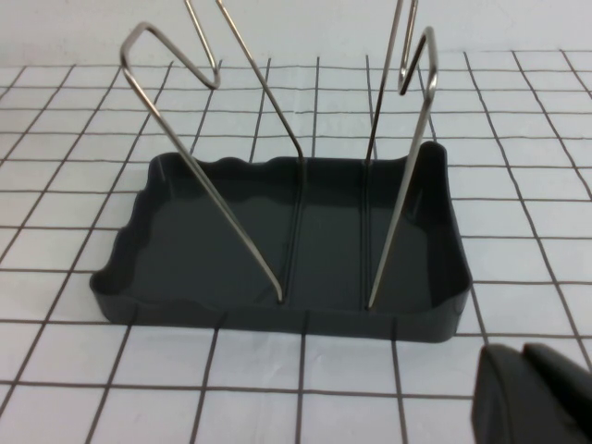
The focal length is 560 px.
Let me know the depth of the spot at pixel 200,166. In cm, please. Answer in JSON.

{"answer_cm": 42.0}

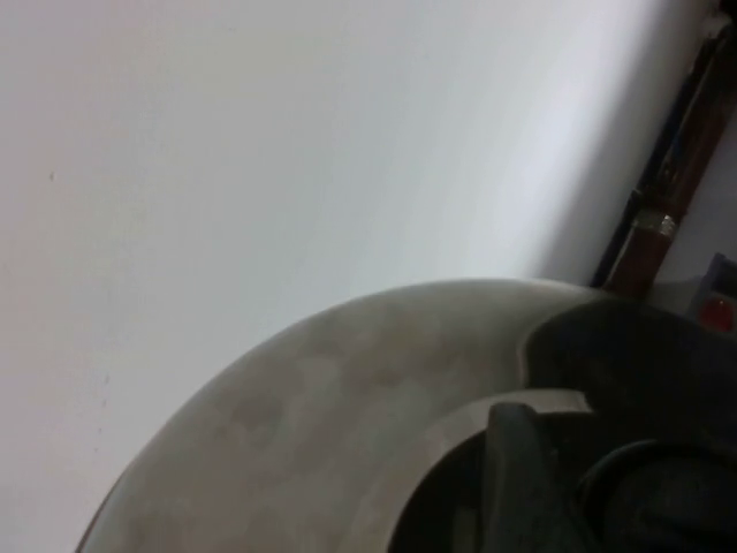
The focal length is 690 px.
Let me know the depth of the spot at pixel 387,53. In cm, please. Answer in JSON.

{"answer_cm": 34.1}

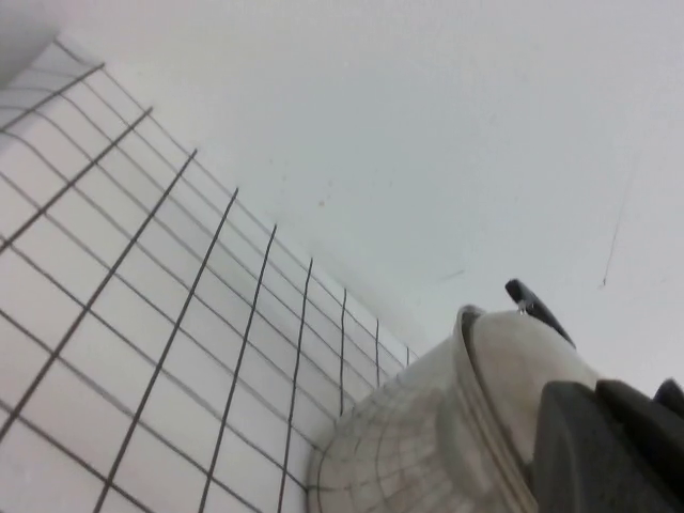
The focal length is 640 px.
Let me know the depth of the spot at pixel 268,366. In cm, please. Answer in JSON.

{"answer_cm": 43.6}

